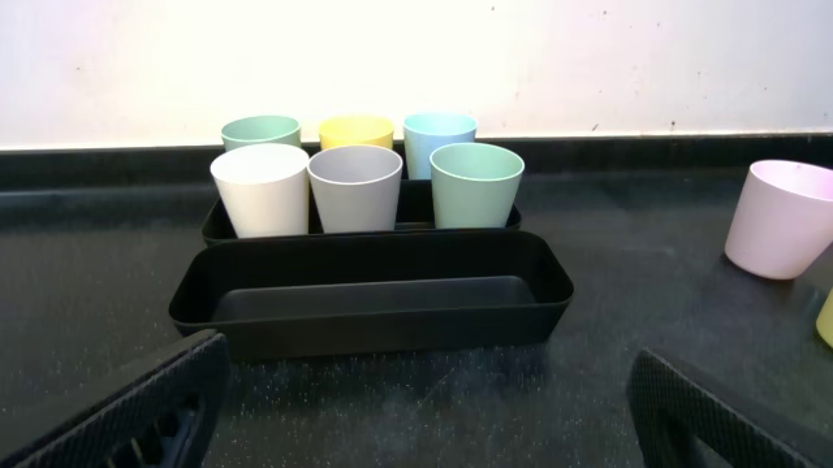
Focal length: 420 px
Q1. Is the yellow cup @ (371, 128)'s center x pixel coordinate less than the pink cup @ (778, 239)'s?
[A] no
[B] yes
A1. [B]

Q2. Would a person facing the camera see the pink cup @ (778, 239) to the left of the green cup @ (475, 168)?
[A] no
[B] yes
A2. [B]

